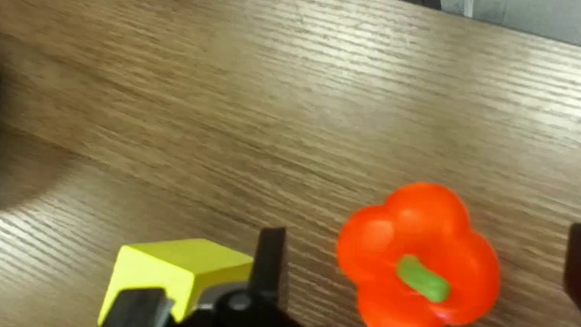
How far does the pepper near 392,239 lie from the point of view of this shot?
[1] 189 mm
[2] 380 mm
1

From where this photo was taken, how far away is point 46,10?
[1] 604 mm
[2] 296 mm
2

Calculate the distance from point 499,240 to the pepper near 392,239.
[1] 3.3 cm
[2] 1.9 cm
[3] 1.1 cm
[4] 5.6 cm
4

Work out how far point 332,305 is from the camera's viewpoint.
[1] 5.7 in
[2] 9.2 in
2

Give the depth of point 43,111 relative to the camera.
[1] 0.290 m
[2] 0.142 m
1

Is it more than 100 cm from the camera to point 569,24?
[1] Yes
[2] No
2

